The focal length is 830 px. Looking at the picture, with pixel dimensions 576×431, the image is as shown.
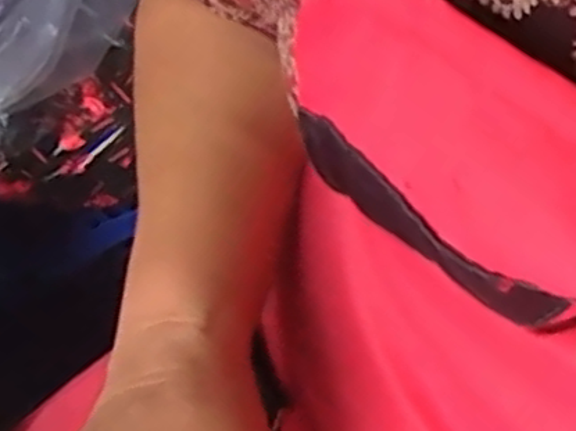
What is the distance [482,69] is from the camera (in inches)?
6.62

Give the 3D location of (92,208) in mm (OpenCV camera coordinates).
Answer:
(-167, -6, 737)

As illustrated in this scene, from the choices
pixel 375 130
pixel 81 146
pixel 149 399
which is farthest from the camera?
pixel 81 146

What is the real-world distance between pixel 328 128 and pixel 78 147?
51.0cm

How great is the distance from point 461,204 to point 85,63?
1.800ft

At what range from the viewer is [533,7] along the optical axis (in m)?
0.175

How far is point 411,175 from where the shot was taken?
0.190m

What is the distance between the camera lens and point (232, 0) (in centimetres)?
34.2

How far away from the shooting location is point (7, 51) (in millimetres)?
590

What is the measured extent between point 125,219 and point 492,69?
0.618m

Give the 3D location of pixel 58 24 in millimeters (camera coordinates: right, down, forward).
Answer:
(-160, -135, 605)

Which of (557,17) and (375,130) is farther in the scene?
(375,130)

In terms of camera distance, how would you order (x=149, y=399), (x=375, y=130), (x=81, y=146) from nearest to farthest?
(x=375, y=130), (x=149, y=399), (x=81, y=146)

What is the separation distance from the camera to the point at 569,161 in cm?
15.4

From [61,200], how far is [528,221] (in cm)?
60.1

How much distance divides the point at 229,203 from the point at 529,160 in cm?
15.0

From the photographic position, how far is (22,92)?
0.619 meters

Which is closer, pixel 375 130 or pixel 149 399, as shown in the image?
pixel 375 130

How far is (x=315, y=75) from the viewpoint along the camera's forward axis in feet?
0.703

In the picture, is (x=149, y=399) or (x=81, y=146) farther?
(x=81, y=146)

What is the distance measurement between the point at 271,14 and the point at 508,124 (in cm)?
19.5

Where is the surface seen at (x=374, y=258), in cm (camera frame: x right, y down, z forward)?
(2.8, 1.4, 27.0)

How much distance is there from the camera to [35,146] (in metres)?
0.675
